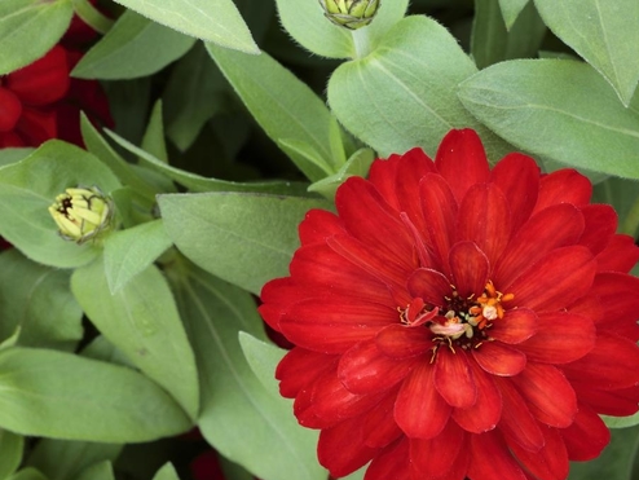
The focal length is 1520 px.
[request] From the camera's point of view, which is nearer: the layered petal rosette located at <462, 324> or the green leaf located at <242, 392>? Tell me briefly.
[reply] The layered petal rosette is closest.
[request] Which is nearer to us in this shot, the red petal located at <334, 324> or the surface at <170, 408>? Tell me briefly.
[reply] The red petal located at <334, 324> sits closer.
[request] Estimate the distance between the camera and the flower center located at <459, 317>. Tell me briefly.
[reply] 24.6 cm from the camera.
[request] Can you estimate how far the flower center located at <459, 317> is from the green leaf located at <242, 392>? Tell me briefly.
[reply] About 7.1 cm apart.
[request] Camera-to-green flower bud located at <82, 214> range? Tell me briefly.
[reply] 26.7 cm, roughly.
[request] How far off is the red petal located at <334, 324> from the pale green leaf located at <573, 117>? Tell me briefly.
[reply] That's roughly 5.7 cm.
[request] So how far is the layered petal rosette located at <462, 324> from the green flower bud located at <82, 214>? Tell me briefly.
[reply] The distance is about 7.4 cm.
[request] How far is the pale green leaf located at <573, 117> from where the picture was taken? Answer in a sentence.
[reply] The pale green leaf located at <573, 117> sits about 25.7 cm away.
